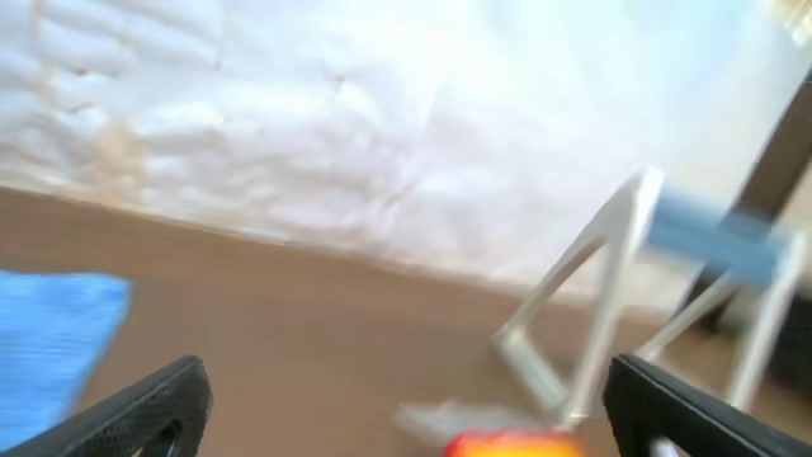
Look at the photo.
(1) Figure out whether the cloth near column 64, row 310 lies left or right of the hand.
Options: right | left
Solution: left
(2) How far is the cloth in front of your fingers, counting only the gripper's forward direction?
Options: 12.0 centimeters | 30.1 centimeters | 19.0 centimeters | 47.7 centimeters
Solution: 19.0 centimeters
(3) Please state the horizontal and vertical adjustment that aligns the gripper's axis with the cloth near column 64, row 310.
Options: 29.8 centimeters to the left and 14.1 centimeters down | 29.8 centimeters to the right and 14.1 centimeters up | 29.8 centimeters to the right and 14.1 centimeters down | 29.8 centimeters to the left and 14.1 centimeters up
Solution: 29.8 centimeters to the left and 14.1 centimeters down
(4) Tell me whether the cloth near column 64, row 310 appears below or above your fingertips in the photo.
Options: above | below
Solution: above
